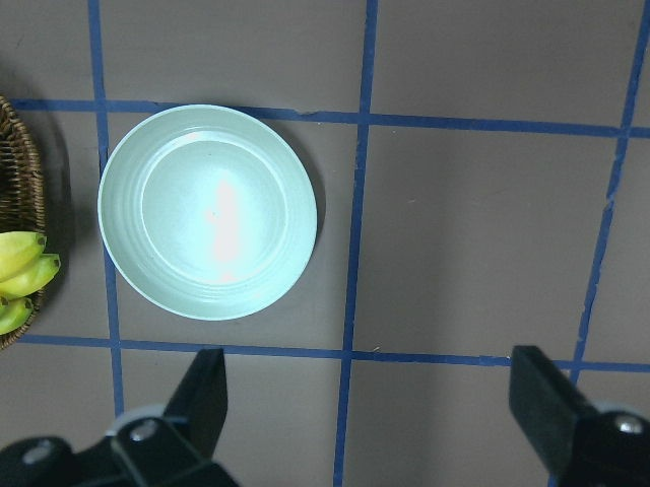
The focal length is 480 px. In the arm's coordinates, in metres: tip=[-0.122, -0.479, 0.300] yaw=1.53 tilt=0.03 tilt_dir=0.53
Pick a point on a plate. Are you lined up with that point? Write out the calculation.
Plate: pixel (206, 203)
Spot straight below the gripper: (347, 210)
Gap right in the picture ~ -0.131 m
Gap up in the picture ~ 0.011 m
Picture right, in the arm's axes = (cos(yaw), sin(yaw)) = (cos(1.53), sin(1.53)) = (0.041, 0.999)
Picture up, in the arm's axes = (-sin(yaw), cos(yaw)) = (-0.999, 0.041)
Move = gap right * picture right + gap up * picture up = -0.131 * (0.041, 0.999) + 0.011 * (-0.999, 0.041) = (-0.016, -0.130) m
New position = tip + move = (-0.122, -0.479) + (-0.016, -0.130) = (-0.138, -0.609) m
Distance to move = sqrt((-0.016)**2 + (-0.130)**2) = 0.131 m
Lined up (within 0.02 m)? 0.131 >= 0.02, so no
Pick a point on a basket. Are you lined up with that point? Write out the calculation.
Basket: pixel (21, 175)
Spot straight below the gripper: (347, 210)
Gap right in the picture ~ -0.297 m
Gap up in the picture ~ 0.041 m
Picture right, in the arm's axes = (cos(yaw), sin(yaw)) = (cos(1.53), sin(1.53)) = (0.041, 0.999)
Picture up, in the arm's axes = (-sin(yaw), cos(yaw)) = (-0.999, 0.041)
Move = gap right * picture right + gap up * picture up = -0.297 * (0.041, 0.999) + 0.041 * (-0.999, 0.041) = (-0.053, -0.295) m
New position = tip + move = (-0.122, -0.479) + (-0.053, -0.295) = (-0.175, -0.774) m
Distance to move = sqrt((-0.053)**2 + (-0.295)**2) = 0.300 m
Lined up (within 0.02 m)? 0.300 >= 0.02, so no
